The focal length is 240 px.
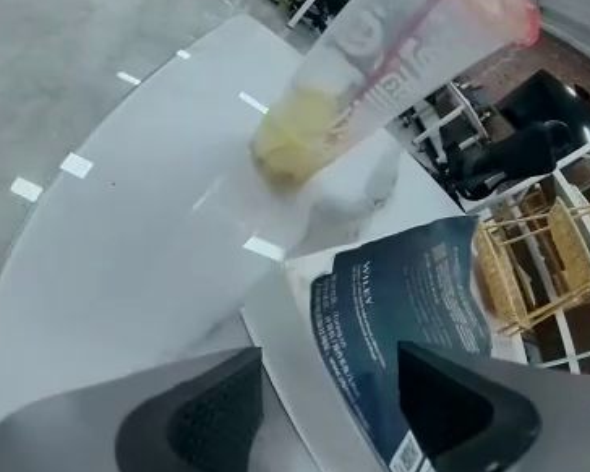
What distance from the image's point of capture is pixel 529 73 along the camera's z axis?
1.898 m

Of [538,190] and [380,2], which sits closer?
[380,2]

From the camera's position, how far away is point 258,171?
0.593ft

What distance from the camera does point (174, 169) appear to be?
0.458 ft

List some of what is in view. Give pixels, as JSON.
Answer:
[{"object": "book", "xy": [412, 291]}, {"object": "tall clear cup", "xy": [386, 47]}]

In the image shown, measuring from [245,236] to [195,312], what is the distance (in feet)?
0.181

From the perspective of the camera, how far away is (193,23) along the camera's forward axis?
101.4 centimetres

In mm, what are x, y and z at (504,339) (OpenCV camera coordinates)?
(473, 250, 425)

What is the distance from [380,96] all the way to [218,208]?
0.114 meters

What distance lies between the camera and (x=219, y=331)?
0.121 metres

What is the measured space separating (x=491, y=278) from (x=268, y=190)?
457mm

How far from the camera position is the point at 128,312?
0.100 metres

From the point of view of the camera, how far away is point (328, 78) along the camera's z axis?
119mm

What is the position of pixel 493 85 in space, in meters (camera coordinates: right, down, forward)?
(2.644, -2.050, 2.335)

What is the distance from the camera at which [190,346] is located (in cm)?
11.0

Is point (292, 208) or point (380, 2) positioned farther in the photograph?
point (292, 208)

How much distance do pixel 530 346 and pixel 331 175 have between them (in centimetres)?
235.8

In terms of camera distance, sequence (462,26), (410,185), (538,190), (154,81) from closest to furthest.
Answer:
(462,26) → (154,81) → (410,185) → (538,190)
